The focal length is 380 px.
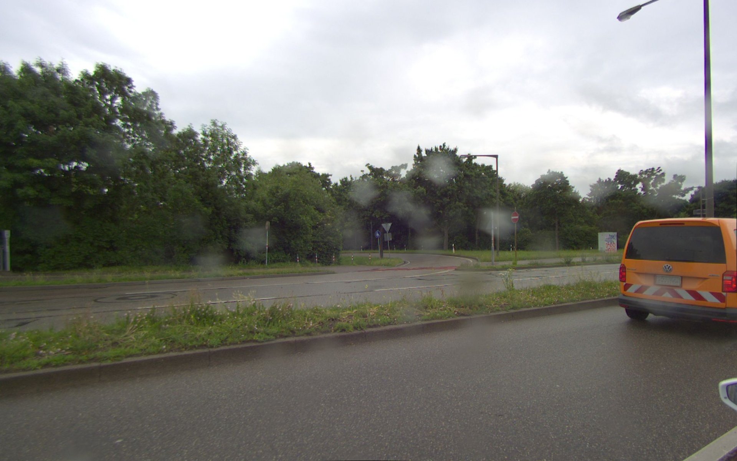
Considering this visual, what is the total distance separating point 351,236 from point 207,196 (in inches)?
2260

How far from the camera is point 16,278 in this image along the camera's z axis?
12.8 metres

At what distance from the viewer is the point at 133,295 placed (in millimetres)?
9801

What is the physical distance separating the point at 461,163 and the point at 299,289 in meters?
44.3

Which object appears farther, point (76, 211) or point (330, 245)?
point (330, 245)

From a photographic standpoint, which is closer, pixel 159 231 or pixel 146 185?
pixel 146 185

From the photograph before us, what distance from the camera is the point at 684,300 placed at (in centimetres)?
508

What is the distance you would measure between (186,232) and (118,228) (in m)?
3.52

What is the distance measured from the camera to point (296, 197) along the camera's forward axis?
84.0 feet

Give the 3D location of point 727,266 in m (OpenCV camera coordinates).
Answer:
(5.01, 0.45, 5.32)

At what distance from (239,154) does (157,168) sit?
557cm

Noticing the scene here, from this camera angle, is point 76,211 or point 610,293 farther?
point 76,211

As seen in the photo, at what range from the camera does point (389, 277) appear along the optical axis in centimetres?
1390

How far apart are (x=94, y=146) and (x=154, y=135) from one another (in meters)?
3.10

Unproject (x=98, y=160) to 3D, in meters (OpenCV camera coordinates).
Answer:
(-11.79, -3.04, 16.32)

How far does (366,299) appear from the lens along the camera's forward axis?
6.53m

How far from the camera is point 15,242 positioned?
16.4 metres

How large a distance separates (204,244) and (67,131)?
8.40m

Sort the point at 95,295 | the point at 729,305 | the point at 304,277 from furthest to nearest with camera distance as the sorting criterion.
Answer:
1. the point at 304,277
2. the point at 95,295
3. the point at 729,305

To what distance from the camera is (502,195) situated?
194 ft

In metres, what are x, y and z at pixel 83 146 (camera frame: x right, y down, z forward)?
(-11.71, -3.40, 15.35)

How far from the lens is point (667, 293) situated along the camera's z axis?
518cm

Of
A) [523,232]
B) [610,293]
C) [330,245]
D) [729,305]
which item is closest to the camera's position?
[729,305]
